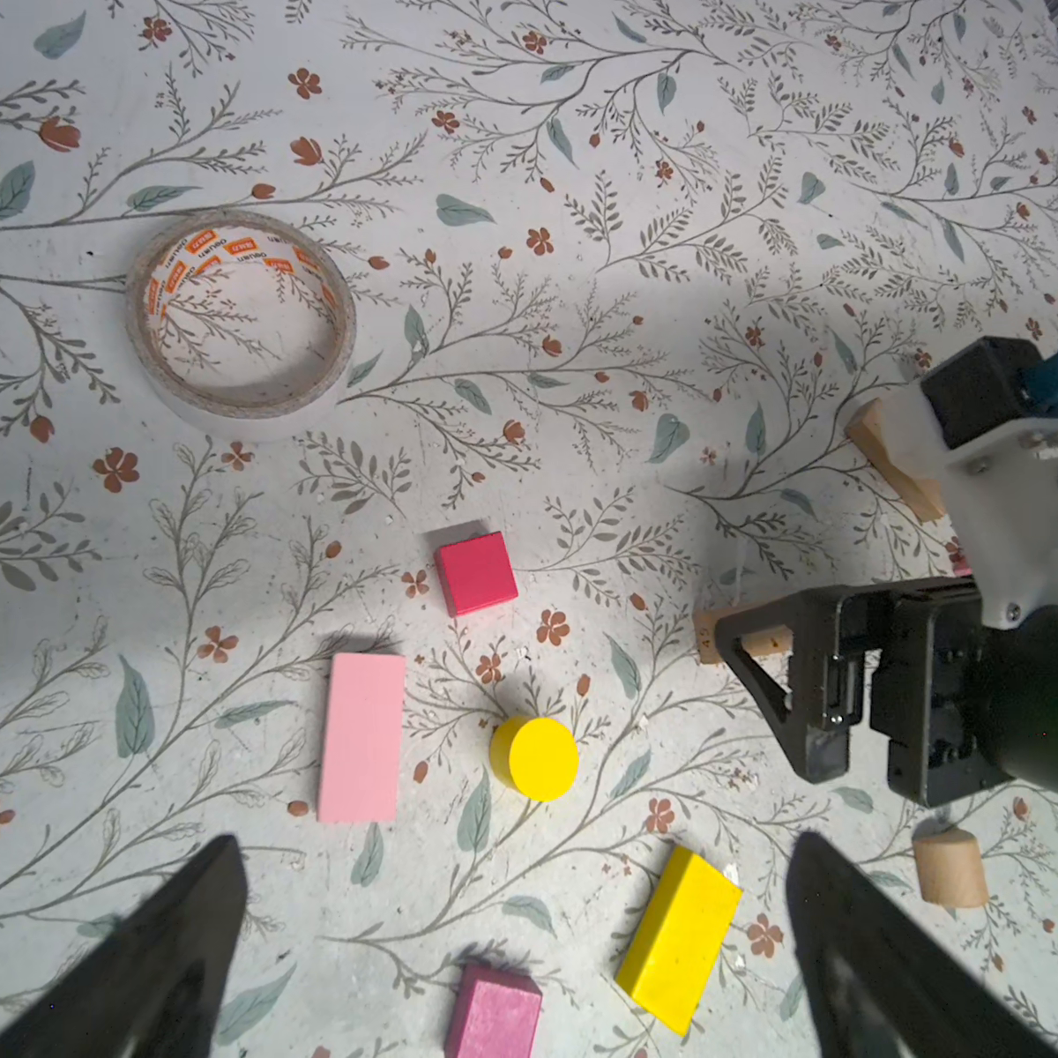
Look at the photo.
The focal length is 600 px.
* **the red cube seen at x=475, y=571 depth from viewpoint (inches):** 10.4
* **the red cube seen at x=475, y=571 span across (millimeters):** 32
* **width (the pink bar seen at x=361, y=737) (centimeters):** 3.0
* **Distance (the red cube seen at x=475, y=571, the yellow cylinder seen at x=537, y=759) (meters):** 0.078
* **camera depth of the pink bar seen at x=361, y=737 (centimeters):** 23.6
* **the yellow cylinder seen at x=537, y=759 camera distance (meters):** 0.239
